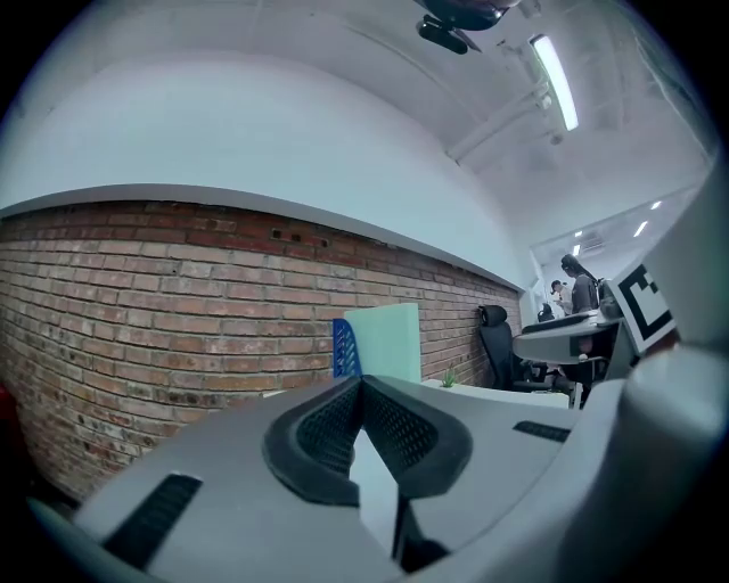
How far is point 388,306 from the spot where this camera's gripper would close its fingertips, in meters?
0.308

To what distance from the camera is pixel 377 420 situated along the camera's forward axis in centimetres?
8.6

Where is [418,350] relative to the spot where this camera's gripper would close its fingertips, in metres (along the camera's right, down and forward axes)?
(0.120, 0.079, 0.262)

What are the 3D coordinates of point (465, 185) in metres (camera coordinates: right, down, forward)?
(1.064, -1.114, 1.458)

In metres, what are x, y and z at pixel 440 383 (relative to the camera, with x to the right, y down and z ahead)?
(0.374, 0.438, 0.731)

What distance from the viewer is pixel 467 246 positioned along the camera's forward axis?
3.570ft

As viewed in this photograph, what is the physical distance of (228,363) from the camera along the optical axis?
1.399 feet

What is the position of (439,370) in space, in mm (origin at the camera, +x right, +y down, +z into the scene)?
(434, 445, 880)

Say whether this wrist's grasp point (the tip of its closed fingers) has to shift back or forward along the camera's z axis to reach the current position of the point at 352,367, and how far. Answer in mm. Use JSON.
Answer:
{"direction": "forward", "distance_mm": 344}

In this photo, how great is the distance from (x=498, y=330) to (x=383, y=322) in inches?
50.15

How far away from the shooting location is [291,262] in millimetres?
598

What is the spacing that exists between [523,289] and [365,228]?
2747 millimetres

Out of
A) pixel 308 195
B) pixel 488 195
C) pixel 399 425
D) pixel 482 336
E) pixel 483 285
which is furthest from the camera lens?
pixel 488 195

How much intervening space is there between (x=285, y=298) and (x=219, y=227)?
1.173 feet

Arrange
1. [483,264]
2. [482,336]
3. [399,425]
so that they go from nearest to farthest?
[399,425], [482,336], [483,264]

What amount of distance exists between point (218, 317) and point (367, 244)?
662 mm

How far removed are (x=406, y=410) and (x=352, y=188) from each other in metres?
0.748

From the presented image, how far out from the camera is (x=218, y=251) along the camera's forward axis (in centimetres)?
47.2

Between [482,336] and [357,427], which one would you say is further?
[482,336]

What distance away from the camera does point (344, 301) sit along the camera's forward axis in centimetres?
67.6

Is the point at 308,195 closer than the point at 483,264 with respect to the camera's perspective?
Yes

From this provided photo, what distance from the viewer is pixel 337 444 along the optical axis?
0.076 m

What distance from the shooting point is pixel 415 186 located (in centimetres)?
90.1

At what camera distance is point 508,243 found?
6.347 ft

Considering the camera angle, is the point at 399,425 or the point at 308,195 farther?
the point at 308,195

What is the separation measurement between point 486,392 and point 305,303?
2.436 ft

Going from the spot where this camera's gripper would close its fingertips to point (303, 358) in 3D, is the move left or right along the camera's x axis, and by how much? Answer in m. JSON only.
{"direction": "left", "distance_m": 0.209}
